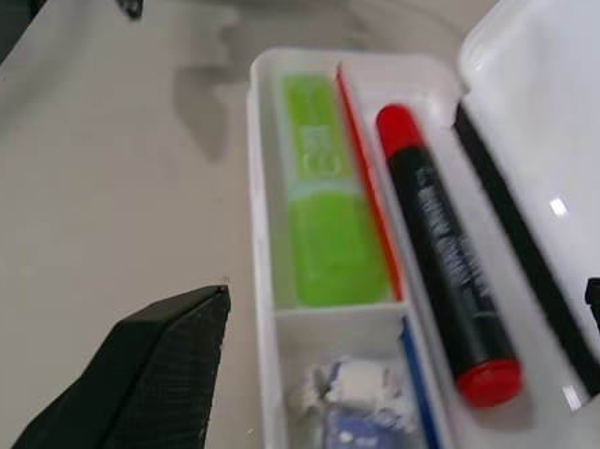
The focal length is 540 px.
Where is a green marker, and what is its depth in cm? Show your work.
Location: (340, 267)
Edges: (287, 195), (359, 185)
Apparent span = √((359 − 287)² + (195 − 185)²) = 73 px
Actual span ≈ 2.4 cm
Distance = focal length × actual span ÷ apparent span = 540 × 2.4 ÷ 73 = 17.8 cm
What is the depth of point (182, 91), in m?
0.239
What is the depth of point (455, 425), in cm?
14.7
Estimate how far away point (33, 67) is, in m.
0.241
